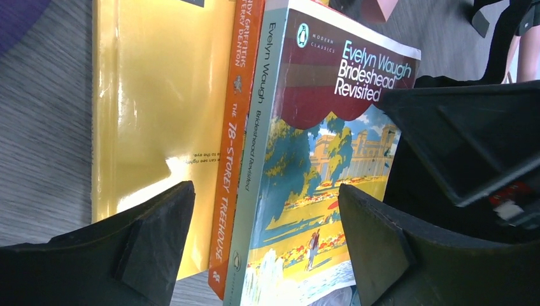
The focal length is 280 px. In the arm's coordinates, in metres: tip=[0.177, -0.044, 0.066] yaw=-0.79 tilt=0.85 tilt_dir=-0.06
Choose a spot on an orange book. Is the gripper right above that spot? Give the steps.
Orange book: pixel (218, 248)
Where the gripper would land: (263, 187)
Offset right in the image: about -0.014 m
Offset up in the image: about -0.052 m
Image right, in the arm's axes = (cos(yaw), sin(yaw)) = (cos(-0.79), sin(-0.79)) = (0.704, -0.710)
Image up, in the arm's axes = (-sin(yaw), cos(yaw)) = (0.710, 0.704)
Move = offset right * image right + offset up * image up = -0.014 * (0.704, -0.710) + (-0.052) * (0.710, 0.704) = (-0.047, -0.027) m
Target = tip + move = (0.177, -0.044) + (-0.047, -0.027) = (0.130, -0.071) m
Distance to move = sqrt((-0.047)^2 + (-0.027)^2) = 0.054 m
Lined up (within 0.02 m)? 0.054 >= 0.02, so no
